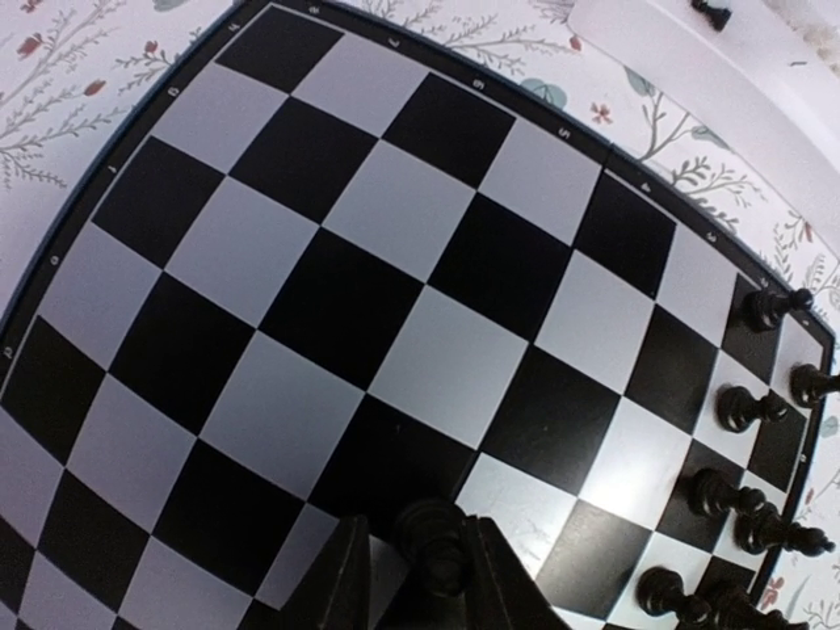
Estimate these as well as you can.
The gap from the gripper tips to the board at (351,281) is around sixty-four millimetres.
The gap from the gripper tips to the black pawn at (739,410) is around one hundred eight millimetres.
